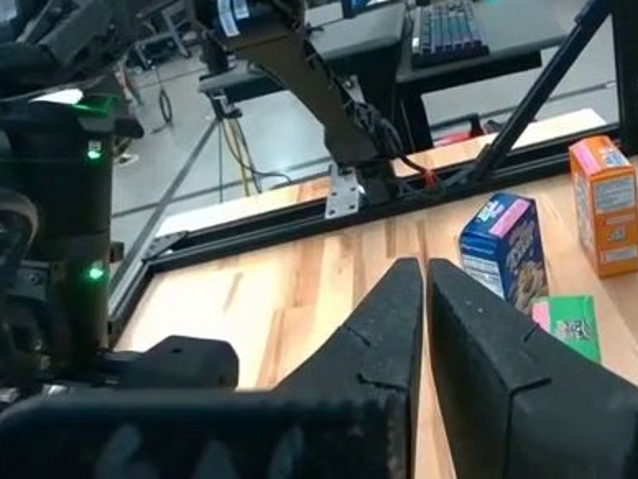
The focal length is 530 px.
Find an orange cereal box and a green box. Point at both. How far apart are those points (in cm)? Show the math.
Orange cereal box: pixel (602, 168), depth ~ 49.4 cm
Green box: pixel (561, 313), depth ~ 35.8 cm
Difference in the image plane ~ 13.4 cm
Depth difference = 49.4 - 35.8 = 13.6 cm
Distance = sqrt(difference in the image plane**2 + depth difference**2) = sqrt(13.4**2 + 13.6**2) = 19.1 cm
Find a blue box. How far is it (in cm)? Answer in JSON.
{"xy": [499, 241], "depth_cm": 45.1}
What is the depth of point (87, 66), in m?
0.248
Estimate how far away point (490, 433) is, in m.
0.064
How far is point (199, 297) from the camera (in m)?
0.716
